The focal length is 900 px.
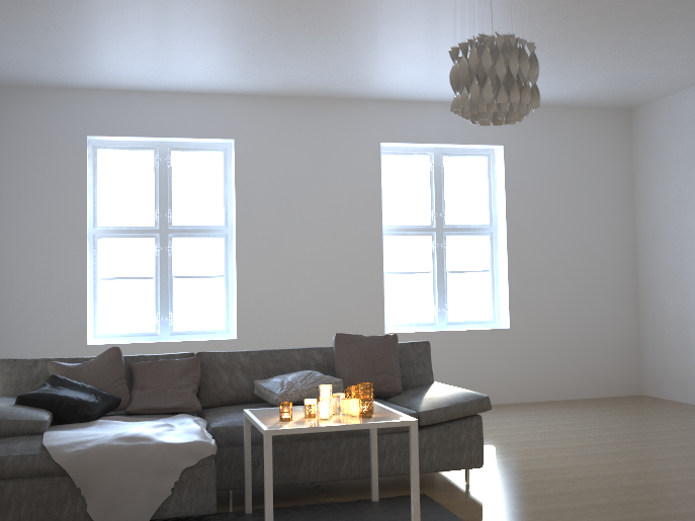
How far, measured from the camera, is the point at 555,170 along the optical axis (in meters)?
8.46

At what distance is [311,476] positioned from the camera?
15.3 ft

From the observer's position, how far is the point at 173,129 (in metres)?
7.64

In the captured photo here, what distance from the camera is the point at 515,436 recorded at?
6447 millimetres

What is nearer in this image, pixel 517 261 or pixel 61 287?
pixel 61 287

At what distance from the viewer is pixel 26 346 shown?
7.31 meters

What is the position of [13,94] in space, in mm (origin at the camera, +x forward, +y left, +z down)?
(7349, 2693, -1343)

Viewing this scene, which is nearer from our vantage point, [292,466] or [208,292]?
[292,466]

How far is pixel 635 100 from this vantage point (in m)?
8.25

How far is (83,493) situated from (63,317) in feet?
12.0

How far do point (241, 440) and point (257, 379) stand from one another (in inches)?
33.1

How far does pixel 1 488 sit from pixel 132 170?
429 cm

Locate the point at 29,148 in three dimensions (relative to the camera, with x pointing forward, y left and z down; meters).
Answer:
(7.37, 2.57, -0.91)

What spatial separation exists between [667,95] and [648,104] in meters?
0.33

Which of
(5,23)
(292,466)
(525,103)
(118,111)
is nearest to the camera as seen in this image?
(525,103)

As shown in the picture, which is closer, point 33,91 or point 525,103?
point 525,103

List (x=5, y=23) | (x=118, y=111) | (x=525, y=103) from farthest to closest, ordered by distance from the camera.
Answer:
(x=118, y=111) > (x=5, y=23) > (x=525, y=103)

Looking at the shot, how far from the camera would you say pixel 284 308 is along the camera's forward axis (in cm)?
780

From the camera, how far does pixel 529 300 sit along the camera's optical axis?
834 cm

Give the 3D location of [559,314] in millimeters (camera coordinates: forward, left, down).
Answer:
(8413, -2009, 507)

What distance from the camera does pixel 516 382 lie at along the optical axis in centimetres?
829

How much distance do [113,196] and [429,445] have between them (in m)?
4.10

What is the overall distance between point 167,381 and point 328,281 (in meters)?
2.91
